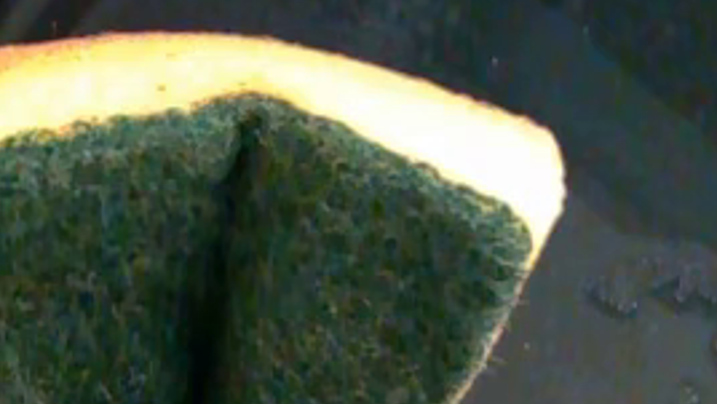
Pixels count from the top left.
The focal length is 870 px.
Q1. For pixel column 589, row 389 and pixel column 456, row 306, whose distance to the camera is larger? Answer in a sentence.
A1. Of pixel column 589, row 389 and pixel column 456, row 306, the one sitting further away is pixel column 589, row 389.

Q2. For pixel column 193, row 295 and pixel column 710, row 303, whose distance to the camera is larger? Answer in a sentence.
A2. Of pixel column 193, row 295 and pixel column 710, row 303, the one sitting further away is pixel column 710, row 303.

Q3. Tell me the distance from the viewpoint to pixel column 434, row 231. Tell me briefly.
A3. The depth of pixel column 434, row 231 is 0.069 m.

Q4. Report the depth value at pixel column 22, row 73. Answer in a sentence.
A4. In camera coordinates, pixel column 22, row 73 has a depth of 0.069 m.

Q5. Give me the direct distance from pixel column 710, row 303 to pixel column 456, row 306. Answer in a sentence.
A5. The distance from pixel column 710, row 303 to pixel column 456, row 306 is 0.201 m.

